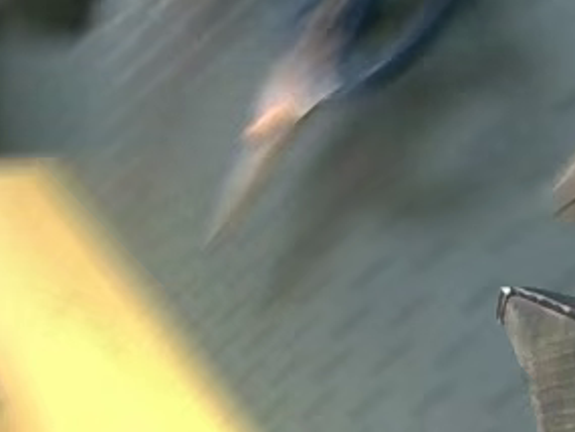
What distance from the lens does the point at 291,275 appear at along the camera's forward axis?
345 mm

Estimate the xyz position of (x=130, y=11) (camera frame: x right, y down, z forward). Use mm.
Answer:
(-88, -115, 442)

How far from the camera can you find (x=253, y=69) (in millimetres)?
353

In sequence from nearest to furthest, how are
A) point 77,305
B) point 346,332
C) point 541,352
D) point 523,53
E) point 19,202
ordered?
point 541,352 < point 523,53 < point 346,332 < point 77,305 < point 19,202

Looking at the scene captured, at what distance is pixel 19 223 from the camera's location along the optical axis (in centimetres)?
52.5

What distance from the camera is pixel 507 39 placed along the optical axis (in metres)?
0.254

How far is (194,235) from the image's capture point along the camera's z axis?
0.405 meters

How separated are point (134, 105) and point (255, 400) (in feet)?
0.591

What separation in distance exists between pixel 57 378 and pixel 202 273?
0.095 m

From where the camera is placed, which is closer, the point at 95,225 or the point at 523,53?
the point at 523,53

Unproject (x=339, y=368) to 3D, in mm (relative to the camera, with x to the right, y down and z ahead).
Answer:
(21, 62, 328)

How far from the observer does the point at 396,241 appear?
29.7 centimetres

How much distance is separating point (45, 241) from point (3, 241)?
2.8 centimetres

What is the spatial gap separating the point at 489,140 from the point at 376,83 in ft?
0.153

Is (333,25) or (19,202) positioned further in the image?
(19,202)

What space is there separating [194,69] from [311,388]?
6.44 inches

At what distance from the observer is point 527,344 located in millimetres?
107

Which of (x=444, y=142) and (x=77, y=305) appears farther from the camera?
(x=77, y=305)

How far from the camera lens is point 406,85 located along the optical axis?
0.936 ft

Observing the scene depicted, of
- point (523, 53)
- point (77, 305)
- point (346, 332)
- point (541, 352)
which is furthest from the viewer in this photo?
point (77, 305)

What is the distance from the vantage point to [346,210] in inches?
12.42

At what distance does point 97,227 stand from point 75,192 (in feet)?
0.125

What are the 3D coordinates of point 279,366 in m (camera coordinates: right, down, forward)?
(-0.004, 0.068, 0.358)
